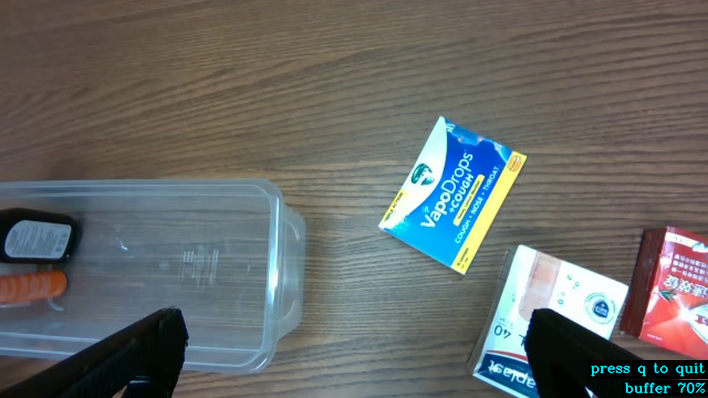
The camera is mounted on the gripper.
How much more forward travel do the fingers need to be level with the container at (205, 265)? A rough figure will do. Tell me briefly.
0.22 m in the pointing direction.
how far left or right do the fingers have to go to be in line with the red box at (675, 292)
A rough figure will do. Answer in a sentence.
It comes to 0.24 m right.
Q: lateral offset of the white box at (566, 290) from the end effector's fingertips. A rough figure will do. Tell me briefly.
Maybe 0.16 m right.
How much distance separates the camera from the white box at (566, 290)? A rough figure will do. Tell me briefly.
Close to 0.26 m.
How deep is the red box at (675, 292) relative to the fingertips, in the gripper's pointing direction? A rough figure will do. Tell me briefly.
Looks like 0.14 m.
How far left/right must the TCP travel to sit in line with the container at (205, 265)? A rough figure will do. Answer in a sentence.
That's 0.15 m left.
